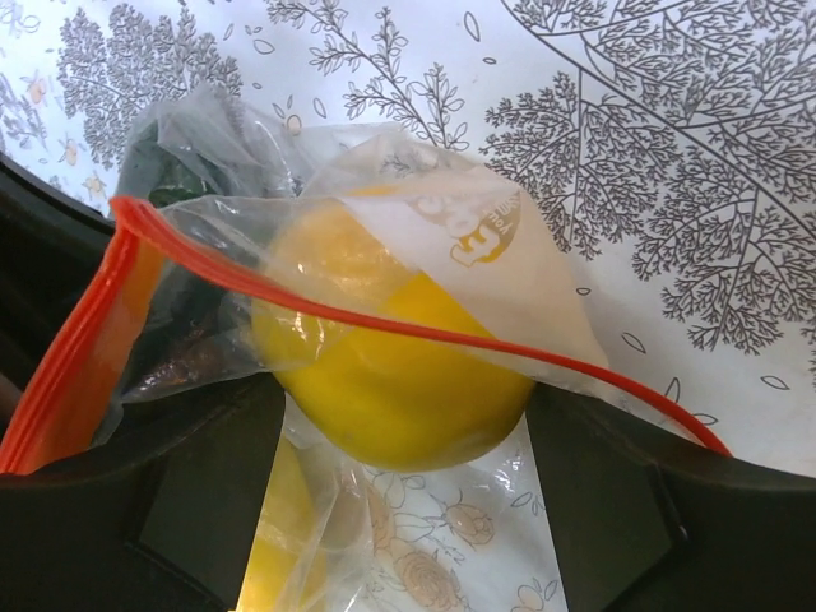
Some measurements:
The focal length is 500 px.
Prompt: How far away is the round yellow plastic fruit seen at (409,404) from the hand's fingertips? [centimeters]
Response: 3.6 cm

